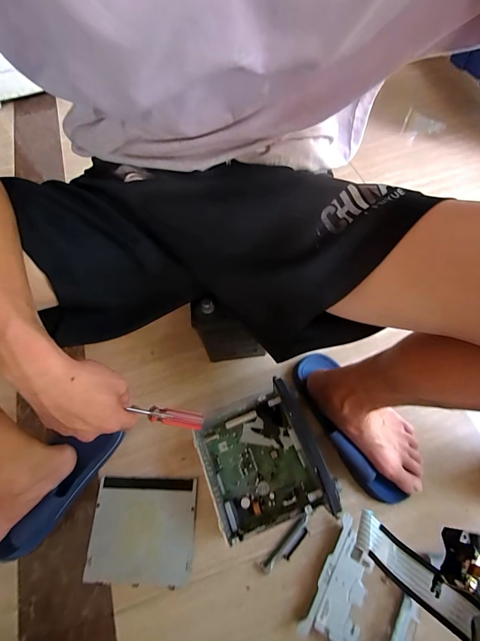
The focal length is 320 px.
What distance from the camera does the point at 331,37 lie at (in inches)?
7.94

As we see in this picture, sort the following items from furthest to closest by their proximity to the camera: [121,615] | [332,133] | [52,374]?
[121,615] > [332,133] > [52,374]

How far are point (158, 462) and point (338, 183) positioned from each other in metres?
0.54

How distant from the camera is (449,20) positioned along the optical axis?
8.63 inches

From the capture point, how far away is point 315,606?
0.46 meters

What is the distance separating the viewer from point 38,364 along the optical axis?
11.30 inches

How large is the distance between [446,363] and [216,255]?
28.3 cm

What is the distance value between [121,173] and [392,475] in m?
0.59

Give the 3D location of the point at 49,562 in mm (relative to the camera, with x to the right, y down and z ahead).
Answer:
(-316, 401, 525)

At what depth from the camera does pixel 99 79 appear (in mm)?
249

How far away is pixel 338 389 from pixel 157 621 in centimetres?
44.4

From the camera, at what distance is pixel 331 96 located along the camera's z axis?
26.9 centimetres

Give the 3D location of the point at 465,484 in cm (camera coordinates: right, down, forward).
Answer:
(38.7, 28.1, 54.4)

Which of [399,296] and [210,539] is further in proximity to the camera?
[210,539]

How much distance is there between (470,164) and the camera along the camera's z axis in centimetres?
86.3

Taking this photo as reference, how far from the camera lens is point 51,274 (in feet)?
1.21

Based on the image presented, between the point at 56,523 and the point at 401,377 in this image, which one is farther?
the point at 56,523

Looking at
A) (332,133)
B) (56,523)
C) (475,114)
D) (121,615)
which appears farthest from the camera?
(475,114)

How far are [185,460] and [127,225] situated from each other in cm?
42.5

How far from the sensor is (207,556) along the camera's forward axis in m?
0.52

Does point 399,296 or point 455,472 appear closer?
point 399,296

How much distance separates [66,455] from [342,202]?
0.58m

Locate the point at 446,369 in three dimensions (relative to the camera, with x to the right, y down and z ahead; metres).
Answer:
(0.224, 0.053, 0.345)
